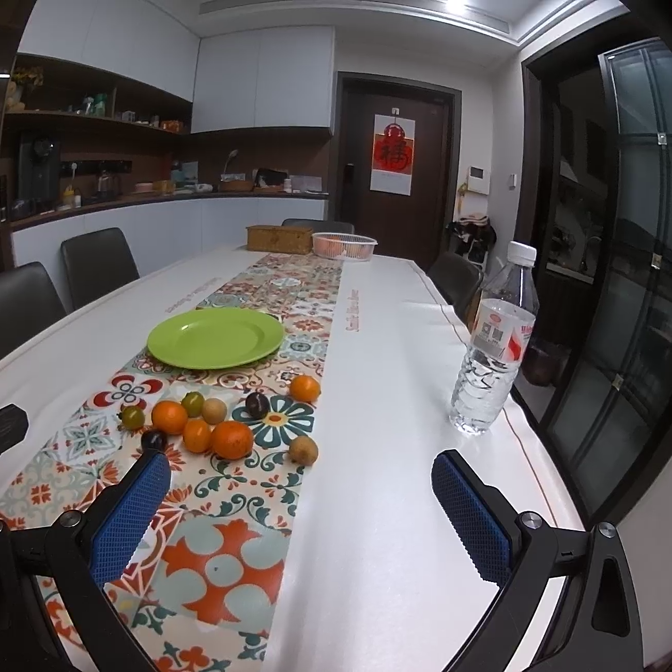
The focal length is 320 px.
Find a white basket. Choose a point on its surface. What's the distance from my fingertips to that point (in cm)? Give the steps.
Where the fingertips would meet: at (304, 443), depth ≈ 12.9 cm
White basket: at (329, 246), depth ≈ 112.9 cm
Forward = object depth - fingertip depth = 112.9 - 12.9 = 100.0 cm
Right of the fingertips ≈ 10.2 cm
Down from the fingertips ≈ -44.2 cm
Straight-line distance = sqrt(forward^2 + right^2 + down^2) = sqrt(100.0^2 + 10.2^2 + (-44.2)^2) = 109.8 cm
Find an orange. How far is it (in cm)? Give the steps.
Position in the image: (232, 439)
Edge pixels: (211, 439), (253, 439)
Size in pixels = 253 - 211 = 42 px
Actual size ≈ 3.9 cm
Distance from the camera = focal length * actual size / size in pixels = 320 * 3.9 / 42 = 29.7 cm
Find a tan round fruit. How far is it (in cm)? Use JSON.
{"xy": [303, 451], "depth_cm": 28.1}
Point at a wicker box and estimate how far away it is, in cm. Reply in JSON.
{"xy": [263, 239], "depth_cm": 120.4}
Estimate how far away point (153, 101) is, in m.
1.46
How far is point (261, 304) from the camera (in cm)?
67.1
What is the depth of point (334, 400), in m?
0.39
